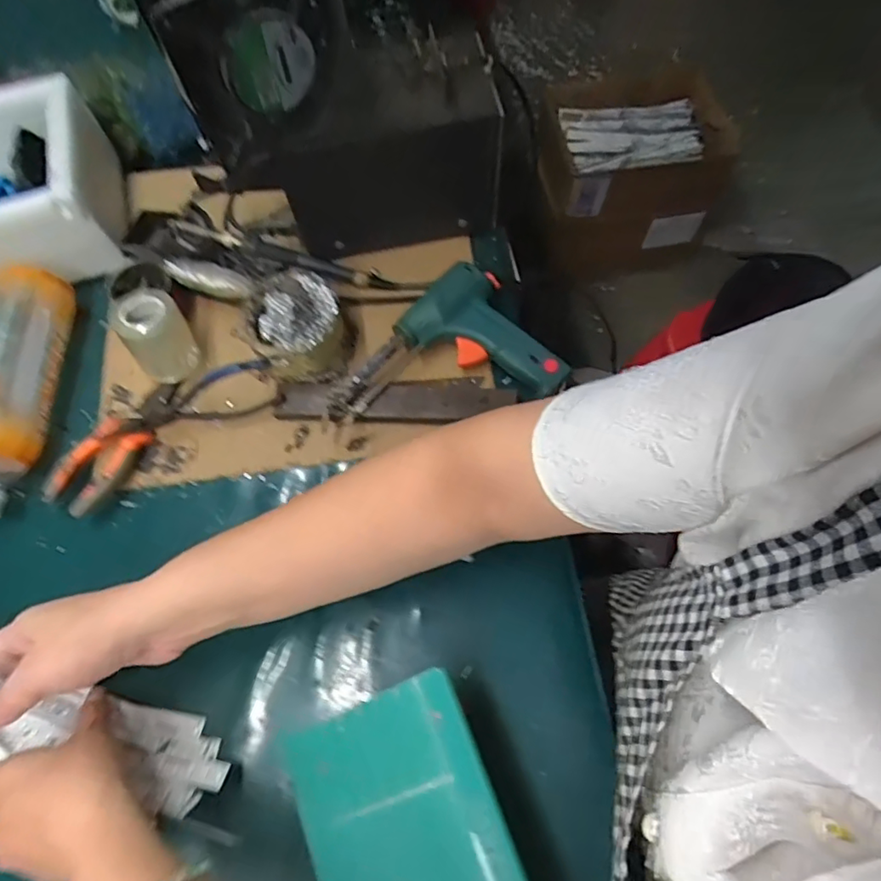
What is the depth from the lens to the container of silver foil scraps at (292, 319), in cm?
49.9
